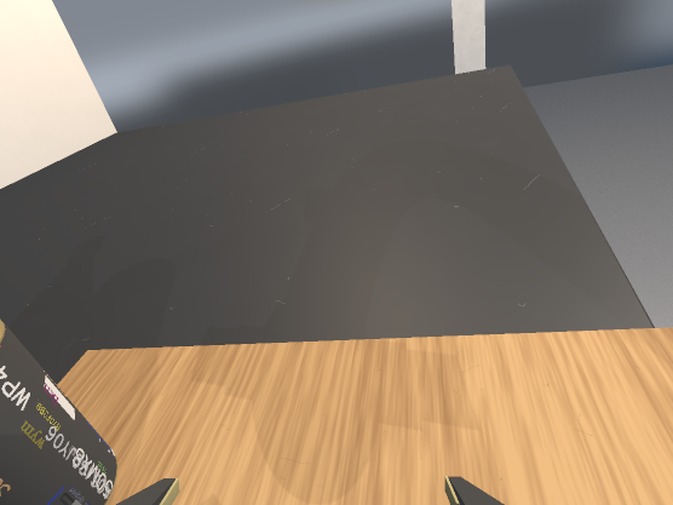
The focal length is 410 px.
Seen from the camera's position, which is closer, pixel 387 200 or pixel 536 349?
pixel 536 349

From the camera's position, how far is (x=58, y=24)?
3.693ft

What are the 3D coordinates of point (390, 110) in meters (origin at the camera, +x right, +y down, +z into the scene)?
(0.102, -0.267, 0.781)

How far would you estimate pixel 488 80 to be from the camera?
820 millimetres

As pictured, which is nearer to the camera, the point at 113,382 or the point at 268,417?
the point at 268,417

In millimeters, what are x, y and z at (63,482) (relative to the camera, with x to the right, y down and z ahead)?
(-128, 108, 191)

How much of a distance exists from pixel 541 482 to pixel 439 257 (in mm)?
191

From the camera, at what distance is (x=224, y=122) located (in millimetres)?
1014

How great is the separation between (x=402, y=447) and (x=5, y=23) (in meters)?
1.304

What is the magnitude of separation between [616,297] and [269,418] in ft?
0.765

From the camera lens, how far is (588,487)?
0.176 metres

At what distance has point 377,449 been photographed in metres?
0.211

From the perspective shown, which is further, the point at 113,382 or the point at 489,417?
the point at 113,382

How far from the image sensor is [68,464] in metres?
0.195

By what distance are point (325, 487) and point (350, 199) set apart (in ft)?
1.094

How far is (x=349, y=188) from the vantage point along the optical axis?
510mm

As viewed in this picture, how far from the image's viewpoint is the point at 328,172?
1.874 feet
